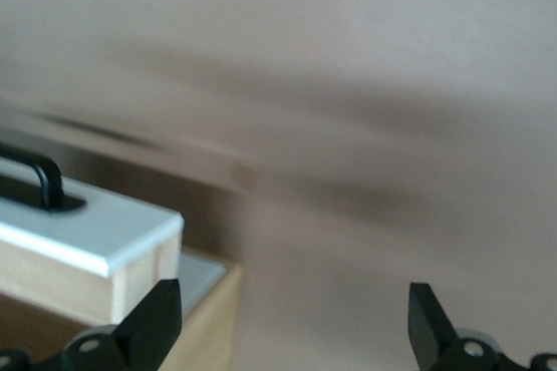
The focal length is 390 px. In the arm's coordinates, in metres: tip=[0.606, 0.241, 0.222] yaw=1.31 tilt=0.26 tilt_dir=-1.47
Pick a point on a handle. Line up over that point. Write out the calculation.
Handle: at (52, 197)
Going straight down, the gripper lands at: (367, 163)
Error right in the image ≈ -0.205 m
Error up in the image ≈ 0.002 m
Image right, in the arm's axes = (cos(yaw), sin(yaw)) = (cos(1.31), sin(1.31)) = (0.258, 0.966)
Image up, in the arm's axes = (-sin(yaw), cos(yaw)) = (-0.966, 0.258)
Move = error right × image right + error up × image up = -0.205 × (0.258, 0.966) + 0.002 × (-0.966, 0.258) = (-0.055, -0.198) m
Target = tip + move = (0.606, 0.241) + (-0.055, -0.198) = (0.551, 0.043) m
Distance to move = √((-0.055)² + (-0.198)²) = 0.205 m
Lined up before moving (within 0.02 m)? 0.205 ≥ 0.02, so no
